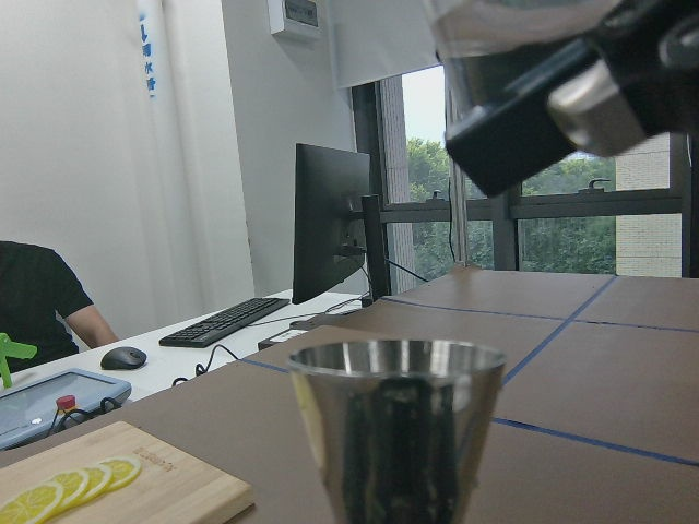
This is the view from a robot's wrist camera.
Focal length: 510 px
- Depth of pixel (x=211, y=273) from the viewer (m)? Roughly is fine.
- It's roughly 2.62 meters from the lens.
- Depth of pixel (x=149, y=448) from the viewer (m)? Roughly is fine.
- It's roughly 0.51 meters from the lens.
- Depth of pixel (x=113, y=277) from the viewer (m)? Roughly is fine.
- It's roughly 2.63 meters from the lens.
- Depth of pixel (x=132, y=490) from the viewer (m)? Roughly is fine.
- It's roughly 0.44 meters from the lens.
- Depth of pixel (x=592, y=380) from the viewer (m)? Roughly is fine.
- It's roughly 0.63 meters from the lens.
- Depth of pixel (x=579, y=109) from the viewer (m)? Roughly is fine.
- It's roughly 0.11 meters from the lens.
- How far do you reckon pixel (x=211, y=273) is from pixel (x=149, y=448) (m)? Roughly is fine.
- roughly 2.17 meters
